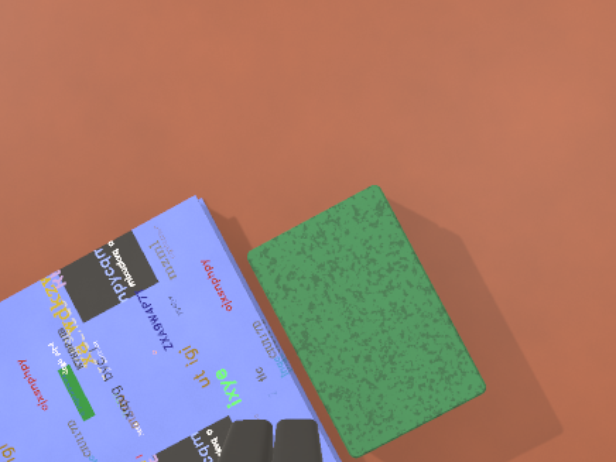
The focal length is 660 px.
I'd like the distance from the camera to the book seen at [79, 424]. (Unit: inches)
Roughly 12.7 inches.
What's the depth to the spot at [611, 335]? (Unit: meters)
Roughly 0.310 meters.
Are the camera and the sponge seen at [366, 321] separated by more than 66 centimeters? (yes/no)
No.
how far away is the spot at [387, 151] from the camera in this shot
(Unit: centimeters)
Roughly 32.7 centimeters.
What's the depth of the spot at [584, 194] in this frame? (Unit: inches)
Roughly 12.4 inches.
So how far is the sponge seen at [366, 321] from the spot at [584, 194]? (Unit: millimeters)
Roughly 123 millimeters.
